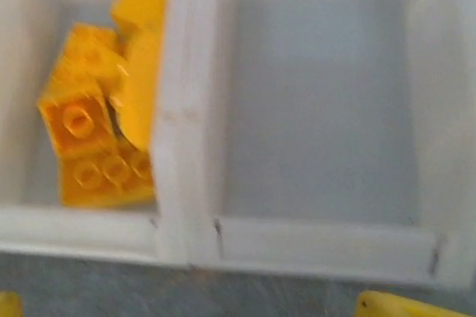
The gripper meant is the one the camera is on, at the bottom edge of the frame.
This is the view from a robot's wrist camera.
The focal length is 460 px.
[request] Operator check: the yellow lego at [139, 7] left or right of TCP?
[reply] Left.
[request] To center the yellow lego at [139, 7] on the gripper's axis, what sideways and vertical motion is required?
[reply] 0.028 m to the left and 0.027 m up.
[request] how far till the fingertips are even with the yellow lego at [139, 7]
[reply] 0.206 m.
